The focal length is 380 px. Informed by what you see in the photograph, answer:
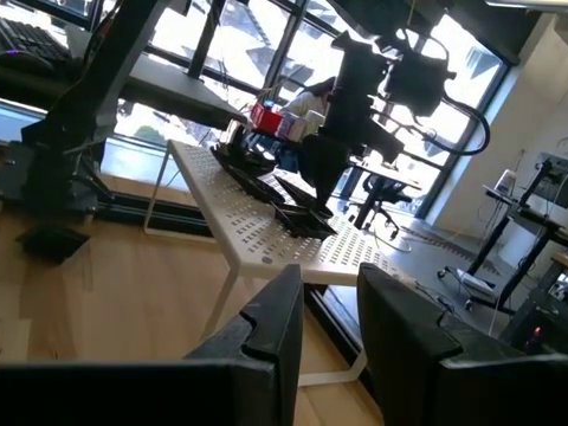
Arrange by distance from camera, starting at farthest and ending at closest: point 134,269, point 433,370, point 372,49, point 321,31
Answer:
point 321,31
point 134,269
point 372,49
point 433,370

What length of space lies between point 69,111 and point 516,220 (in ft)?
11.016

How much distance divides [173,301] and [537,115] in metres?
5.276

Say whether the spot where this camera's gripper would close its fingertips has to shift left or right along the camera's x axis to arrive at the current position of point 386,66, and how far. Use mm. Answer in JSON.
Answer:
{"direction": "right", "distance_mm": 111}

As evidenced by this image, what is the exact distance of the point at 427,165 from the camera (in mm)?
4744

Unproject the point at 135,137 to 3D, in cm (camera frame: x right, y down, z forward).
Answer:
(-118.6, -60.1, 311.7)

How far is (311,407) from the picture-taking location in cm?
41.4

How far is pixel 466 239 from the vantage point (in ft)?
16.203

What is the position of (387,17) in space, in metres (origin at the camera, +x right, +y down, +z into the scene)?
(0.120, -0.227, 0.440)

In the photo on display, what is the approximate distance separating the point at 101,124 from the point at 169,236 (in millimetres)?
195

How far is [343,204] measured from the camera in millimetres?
4141

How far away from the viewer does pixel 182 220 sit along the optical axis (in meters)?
0.646

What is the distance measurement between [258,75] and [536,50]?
3.176 meters

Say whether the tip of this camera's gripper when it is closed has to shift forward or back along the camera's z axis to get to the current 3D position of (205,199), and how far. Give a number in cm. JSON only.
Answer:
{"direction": "forward", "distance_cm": 29.8}

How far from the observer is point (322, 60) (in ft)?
11.757

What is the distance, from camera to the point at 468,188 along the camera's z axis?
474.3 centimetres

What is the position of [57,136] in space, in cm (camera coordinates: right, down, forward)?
(-29.5, -9.9, 50.9)

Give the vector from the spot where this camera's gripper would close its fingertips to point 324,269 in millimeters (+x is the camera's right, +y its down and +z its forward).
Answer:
(25, 35, 259)

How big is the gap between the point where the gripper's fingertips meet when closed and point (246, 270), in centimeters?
21.7

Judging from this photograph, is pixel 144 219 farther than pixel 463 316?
No

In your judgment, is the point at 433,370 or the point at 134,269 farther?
the point at 134,269

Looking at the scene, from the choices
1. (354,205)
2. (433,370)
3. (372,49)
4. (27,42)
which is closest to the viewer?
(433,370)

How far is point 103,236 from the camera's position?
549 millimetres

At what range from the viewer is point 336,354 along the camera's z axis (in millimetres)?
519

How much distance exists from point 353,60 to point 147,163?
2.583 meters

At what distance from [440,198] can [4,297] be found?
16.582 ft

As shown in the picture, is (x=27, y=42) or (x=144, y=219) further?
(x=27, y=42)
